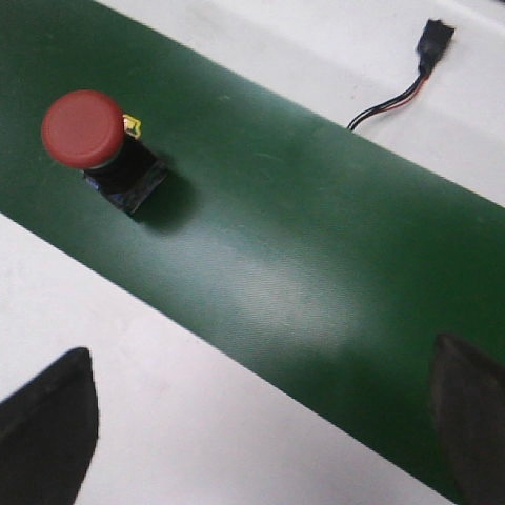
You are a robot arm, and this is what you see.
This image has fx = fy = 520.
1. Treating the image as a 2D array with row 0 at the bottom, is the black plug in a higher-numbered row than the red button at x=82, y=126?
Yes.
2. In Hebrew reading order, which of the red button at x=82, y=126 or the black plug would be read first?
The black plug.
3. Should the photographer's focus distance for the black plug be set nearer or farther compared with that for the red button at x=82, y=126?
Farther.
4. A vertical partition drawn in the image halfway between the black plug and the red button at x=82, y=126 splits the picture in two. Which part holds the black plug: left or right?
Right.
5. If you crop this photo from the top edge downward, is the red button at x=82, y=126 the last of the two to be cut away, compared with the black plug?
Yes.
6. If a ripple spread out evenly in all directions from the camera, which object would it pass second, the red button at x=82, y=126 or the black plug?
The black plug.
